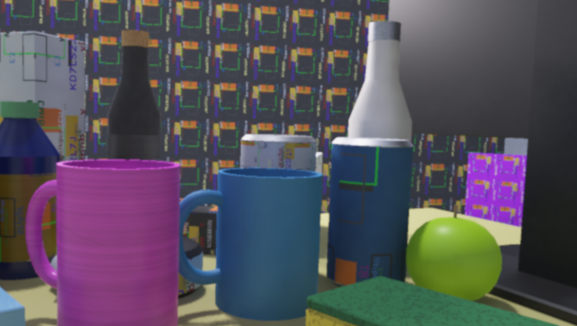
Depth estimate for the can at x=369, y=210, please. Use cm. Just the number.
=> 42.6
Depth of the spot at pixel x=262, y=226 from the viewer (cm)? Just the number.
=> 35.7
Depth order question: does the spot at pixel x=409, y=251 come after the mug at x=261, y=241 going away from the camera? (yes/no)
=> yes
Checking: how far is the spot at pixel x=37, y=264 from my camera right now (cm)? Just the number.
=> 34.6
